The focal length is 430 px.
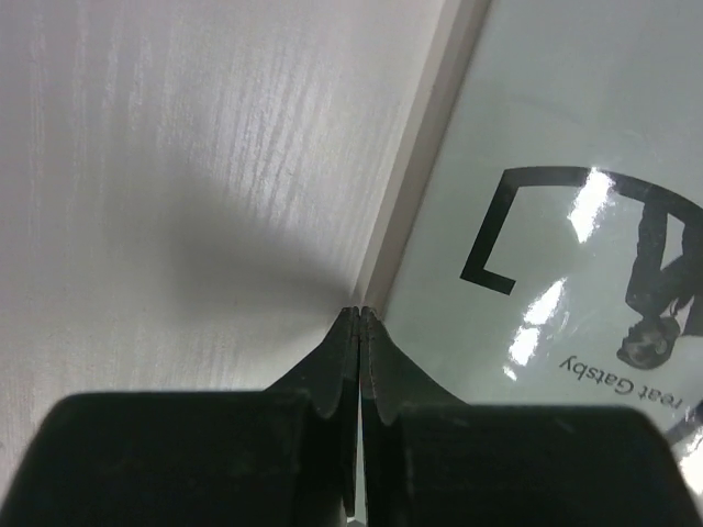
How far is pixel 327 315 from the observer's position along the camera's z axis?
5.80 inches

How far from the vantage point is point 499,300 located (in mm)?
151

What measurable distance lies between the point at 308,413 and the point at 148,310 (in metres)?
0.090

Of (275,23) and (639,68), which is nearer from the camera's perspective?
(275,23)

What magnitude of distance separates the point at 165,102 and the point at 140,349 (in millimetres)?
65

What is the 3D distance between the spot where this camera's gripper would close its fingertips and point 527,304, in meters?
0.059

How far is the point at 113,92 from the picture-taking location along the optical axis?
8.6 centimetres

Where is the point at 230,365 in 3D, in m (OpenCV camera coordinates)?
(-0.040, 0.032, 0.134)

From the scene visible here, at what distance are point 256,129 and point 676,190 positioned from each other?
13.1cm

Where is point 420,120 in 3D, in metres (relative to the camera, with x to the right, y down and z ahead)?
(0.019, -0.044, 0.131)

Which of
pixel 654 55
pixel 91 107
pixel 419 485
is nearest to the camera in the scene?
pixel 419 485

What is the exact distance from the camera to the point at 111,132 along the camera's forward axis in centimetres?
8.9

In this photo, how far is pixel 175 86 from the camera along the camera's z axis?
0.301 ft

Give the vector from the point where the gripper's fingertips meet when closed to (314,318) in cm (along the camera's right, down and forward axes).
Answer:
(-1.5, -0.1, -0.4)

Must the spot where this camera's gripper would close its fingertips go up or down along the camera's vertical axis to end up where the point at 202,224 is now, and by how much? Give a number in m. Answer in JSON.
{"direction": "up", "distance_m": 0.029}

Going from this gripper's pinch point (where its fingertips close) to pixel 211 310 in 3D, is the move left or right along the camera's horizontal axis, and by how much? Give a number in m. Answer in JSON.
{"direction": "left", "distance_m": 0.042}

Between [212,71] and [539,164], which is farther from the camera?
[539,164]

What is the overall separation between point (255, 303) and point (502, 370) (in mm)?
94

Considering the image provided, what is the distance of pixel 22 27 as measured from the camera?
0.246 feet

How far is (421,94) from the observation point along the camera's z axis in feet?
0.418

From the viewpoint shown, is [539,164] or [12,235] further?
[539,164]

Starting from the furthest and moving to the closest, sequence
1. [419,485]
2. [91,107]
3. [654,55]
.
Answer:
[654,55] > [91,107] > [419,485]

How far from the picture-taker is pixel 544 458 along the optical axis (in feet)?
0.100

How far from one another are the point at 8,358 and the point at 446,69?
137mm

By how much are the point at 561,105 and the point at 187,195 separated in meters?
0.113

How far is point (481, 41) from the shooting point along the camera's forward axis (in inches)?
5.06

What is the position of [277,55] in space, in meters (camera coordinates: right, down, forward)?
(-0.019, -0.049, 0.100)
